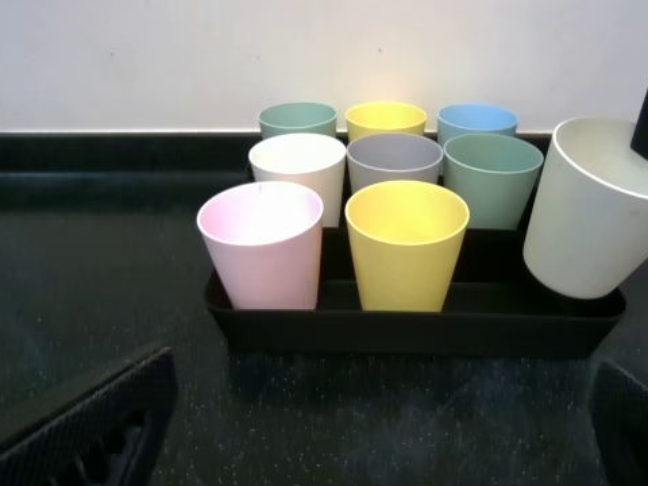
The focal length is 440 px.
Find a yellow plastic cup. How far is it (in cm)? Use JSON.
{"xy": [407, 215], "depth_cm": 30.7}
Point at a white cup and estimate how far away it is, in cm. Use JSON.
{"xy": [617, 200], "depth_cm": 19.5}
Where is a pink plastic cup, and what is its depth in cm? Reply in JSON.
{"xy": [259, 218], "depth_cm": 30.8}
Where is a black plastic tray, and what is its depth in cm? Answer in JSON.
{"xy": [502, 317], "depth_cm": 25.7}
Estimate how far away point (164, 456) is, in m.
0.235
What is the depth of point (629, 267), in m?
0.228
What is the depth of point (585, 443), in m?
0.238
